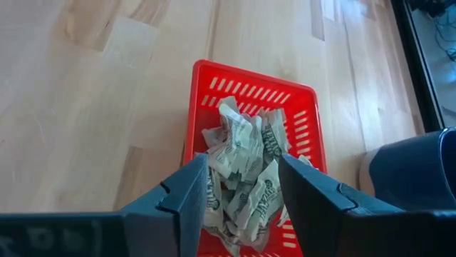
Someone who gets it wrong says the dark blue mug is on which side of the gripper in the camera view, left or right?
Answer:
left
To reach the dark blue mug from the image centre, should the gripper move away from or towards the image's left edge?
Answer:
away from
